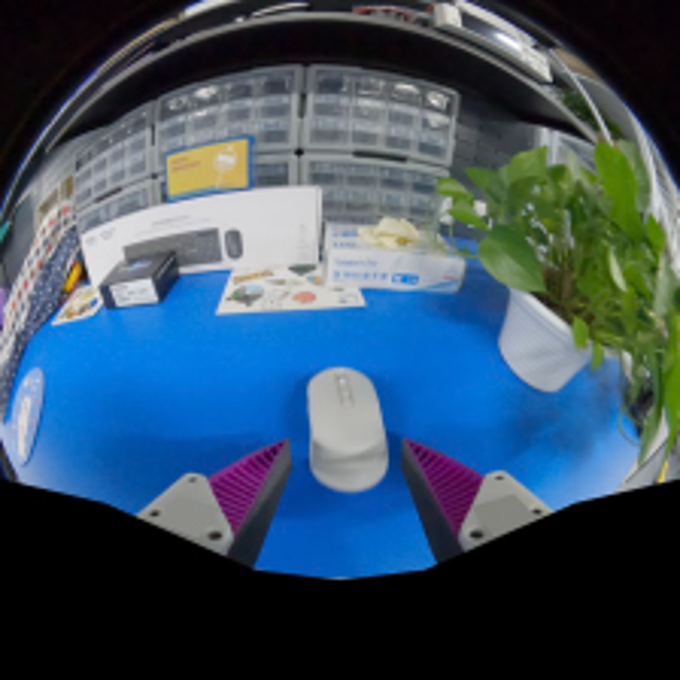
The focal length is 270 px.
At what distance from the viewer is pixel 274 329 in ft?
1.05

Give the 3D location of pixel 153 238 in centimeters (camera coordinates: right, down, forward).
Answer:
(-33.5, -18.0, 35.9)

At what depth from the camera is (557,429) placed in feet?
0.72

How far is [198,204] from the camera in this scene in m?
0.34

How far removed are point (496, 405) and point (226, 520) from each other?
0.28 m

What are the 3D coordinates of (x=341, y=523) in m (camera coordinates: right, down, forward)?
(0.001, 0.138, 0.163)

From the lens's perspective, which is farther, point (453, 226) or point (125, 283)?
point (453, 226)

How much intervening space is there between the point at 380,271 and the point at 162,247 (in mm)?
384

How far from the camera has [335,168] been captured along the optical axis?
1.287 feet

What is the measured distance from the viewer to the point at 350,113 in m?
0.32

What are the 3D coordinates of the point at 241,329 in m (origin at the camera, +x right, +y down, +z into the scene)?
(-0.124, -0.012, 0.318)

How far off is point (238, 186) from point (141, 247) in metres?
0.22

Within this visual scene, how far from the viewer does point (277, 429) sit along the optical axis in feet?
0.73

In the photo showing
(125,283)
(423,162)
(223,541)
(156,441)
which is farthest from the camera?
(423,162)

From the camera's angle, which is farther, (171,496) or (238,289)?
(238,289)

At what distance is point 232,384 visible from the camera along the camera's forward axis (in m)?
0.25

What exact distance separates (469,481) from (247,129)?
52.2cm

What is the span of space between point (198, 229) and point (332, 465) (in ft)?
1.33

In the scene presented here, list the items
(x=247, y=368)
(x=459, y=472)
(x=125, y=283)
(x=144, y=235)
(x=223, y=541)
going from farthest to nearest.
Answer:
(x=144, y=235)
(x=125, y=283)
(x=247, y=368)
(x=459, y=472)
(x=223, y=541)

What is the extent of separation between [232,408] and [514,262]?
11.65 inches

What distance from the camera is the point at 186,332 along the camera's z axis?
0.31m

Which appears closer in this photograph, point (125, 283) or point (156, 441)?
point (156, 441)

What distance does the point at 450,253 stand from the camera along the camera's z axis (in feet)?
1.27
